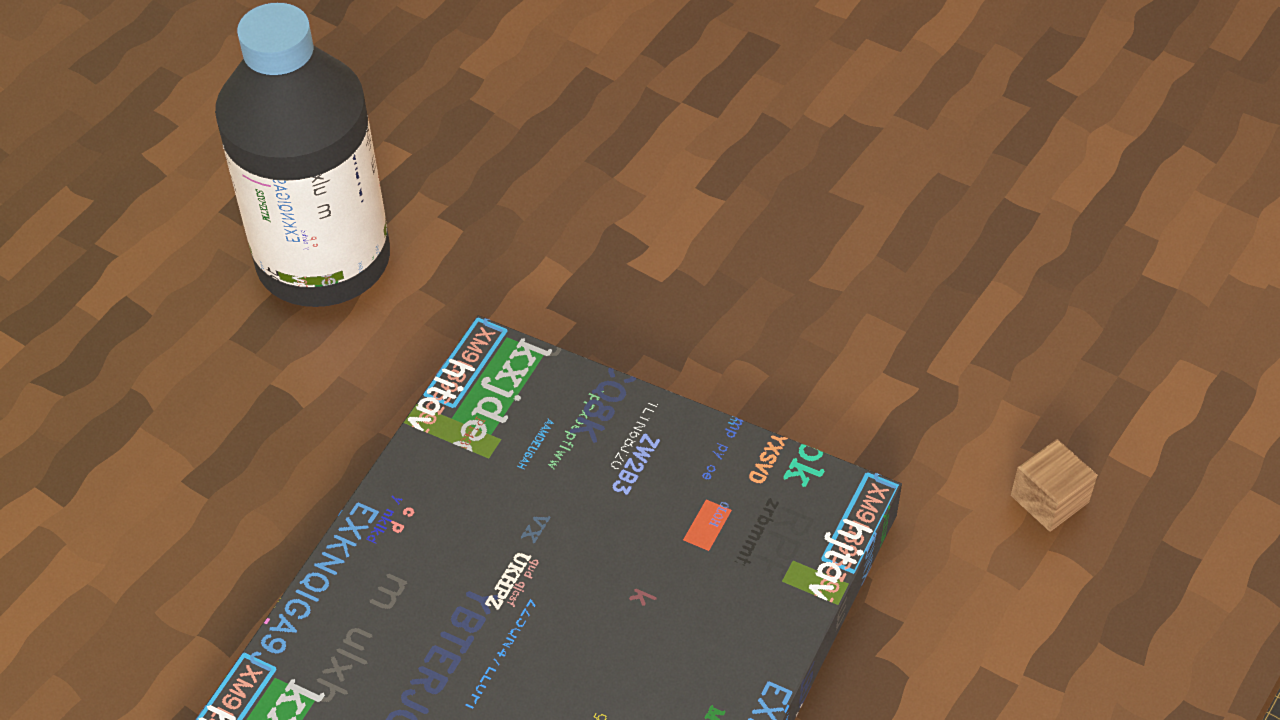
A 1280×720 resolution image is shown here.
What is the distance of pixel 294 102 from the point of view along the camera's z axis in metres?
0.85

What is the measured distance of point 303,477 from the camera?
87.8cm

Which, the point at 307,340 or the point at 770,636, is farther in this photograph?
the point at 307,340

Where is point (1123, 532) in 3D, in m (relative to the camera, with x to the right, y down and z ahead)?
(0.208, 0.074, 0.856)

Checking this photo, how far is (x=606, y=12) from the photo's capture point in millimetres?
1053

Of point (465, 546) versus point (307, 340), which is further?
point (307, 340)

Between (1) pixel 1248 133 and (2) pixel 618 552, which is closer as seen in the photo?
(2) pixel 618 552

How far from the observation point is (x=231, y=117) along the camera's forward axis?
2.815 ft

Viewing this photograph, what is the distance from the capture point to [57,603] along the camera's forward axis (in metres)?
0.84

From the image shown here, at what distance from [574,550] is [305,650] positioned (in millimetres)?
116

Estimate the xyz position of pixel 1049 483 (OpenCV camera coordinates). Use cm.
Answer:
(17.3, 5.2, 84.3)

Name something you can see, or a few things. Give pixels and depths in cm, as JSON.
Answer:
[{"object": "bottle", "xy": [302, 163], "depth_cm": 85.8}]

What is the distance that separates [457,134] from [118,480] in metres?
0.25

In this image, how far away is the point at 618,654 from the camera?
0.79 meters

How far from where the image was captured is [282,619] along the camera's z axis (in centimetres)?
80.4

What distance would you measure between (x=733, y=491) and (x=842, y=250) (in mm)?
167

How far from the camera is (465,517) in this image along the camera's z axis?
83.3 cm

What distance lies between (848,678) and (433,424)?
0.21m
